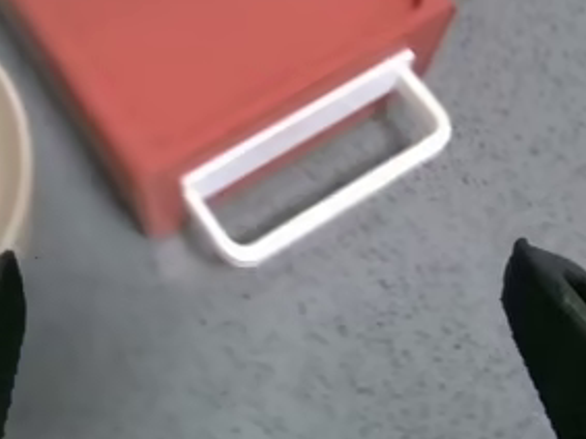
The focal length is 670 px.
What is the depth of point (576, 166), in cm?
40.9
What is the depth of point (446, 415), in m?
0.363
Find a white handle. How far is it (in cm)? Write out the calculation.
Position in the image: (392, 75)
Edges: (203, 230), (433, 98)
Span in the image = sqrt((433 - 203)^2 + (230 - 98)^2) = 265 px
Real span: about 15.0 cm
Depth = focal length * real span / span in the image = 670 * 15.0 / 265 = 37.9 cm
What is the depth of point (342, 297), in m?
0.382
